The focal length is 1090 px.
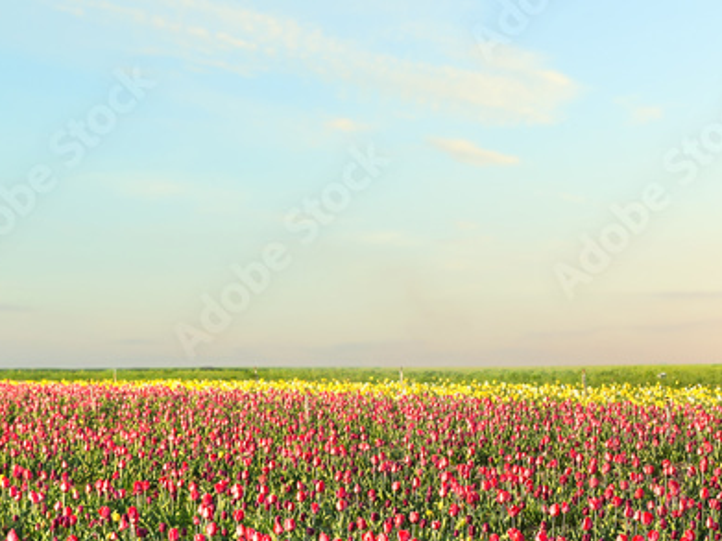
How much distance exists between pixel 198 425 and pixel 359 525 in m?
7.82

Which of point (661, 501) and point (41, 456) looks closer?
point (661, 501)

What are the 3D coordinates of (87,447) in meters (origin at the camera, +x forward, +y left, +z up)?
(15.41, 3.72, -2.45)

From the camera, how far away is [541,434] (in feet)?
51.7

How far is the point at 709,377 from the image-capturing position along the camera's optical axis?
42.1 m

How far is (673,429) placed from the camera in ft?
52.6

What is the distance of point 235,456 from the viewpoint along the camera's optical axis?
1427 centimetres

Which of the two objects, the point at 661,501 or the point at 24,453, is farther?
the point at 24,453

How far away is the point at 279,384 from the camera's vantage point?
3228cm

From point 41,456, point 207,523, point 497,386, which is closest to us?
point 207,523

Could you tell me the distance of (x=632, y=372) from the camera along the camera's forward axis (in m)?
56.3

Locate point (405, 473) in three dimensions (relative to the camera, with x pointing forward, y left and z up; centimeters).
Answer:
(1302, -55, -243)

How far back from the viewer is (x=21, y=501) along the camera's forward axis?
12079mm

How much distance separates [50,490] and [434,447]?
488cm

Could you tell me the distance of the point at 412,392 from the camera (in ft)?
85.1

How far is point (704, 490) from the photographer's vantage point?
11544 millimetres

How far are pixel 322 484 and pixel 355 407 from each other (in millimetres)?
6542

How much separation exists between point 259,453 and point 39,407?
24.3ft

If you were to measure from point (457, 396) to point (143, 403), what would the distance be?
6407 mm

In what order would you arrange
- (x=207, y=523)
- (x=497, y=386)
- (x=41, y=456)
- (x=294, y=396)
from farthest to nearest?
(x=497, y=386) > (x=294, y=396) > (x=41, y=456) > (x=207, y=523)

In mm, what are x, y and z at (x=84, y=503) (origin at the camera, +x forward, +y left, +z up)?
(12135, 2962, -2521)

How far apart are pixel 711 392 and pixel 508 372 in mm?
34365

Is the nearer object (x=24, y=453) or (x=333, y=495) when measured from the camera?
(x=333, y=495)
